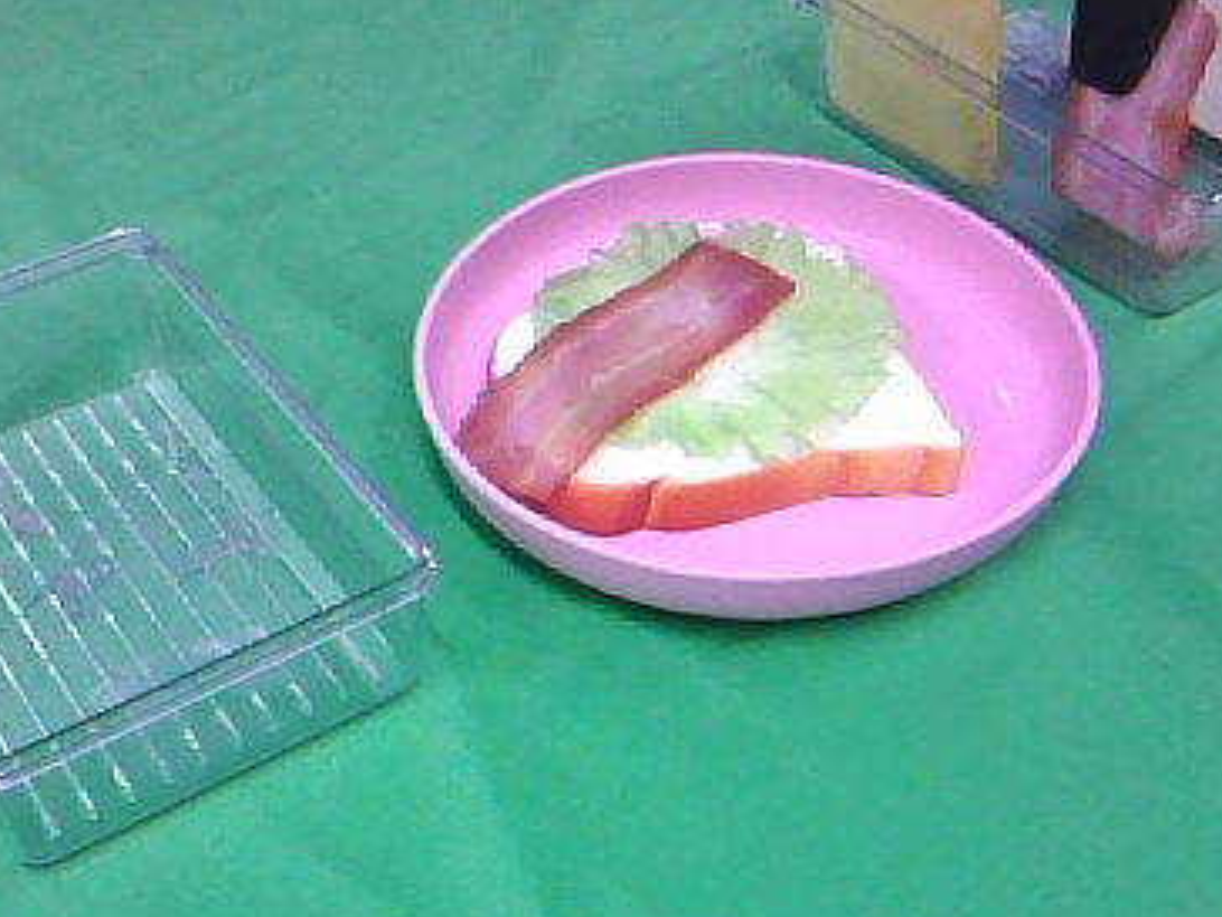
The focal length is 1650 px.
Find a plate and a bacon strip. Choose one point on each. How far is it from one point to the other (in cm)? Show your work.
Plate: at (995, 334), depth ≈ 54.6 cm
Bacon strip: at (652, 334), depth ≈ 52.3 cm
Offset across the image ≈ 11.5 cm
Depth offset = 54.6 − 52.3 = 2.3 cm
Straight-line distance = √(offset across the image² + depth offset²) = √(11.5² + 2.3²) = 11.7 cm
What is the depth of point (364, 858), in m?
0.436
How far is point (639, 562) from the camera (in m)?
0.464
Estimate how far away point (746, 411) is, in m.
0.505
